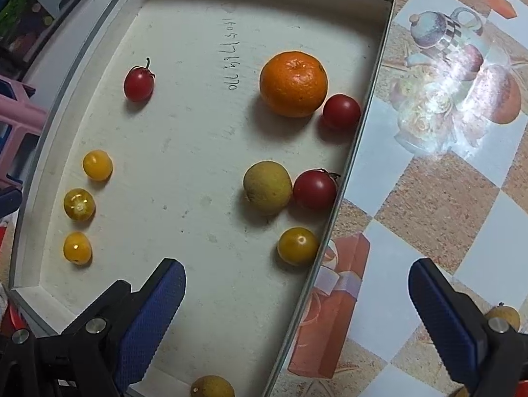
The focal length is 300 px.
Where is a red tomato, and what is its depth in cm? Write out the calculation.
Pixel: (315, 187)
Edges: (314, 170), (314, 209)
Size in pixels = 209 - 170 = 39 px
True size ~ 2.1 cm
Distance = focal length * true size / size in pixels = 300 * 2.1 / 39 = 16.2 cm
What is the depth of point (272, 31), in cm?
19.3
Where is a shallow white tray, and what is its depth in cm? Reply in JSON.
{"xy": [181, 154], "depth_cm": 18.1}
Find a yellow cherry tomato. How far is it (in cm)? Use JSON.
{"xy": [97, 165], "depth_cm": 16.9}
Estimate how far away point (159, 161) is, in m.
0.182
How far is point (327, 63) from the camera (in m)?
0.188
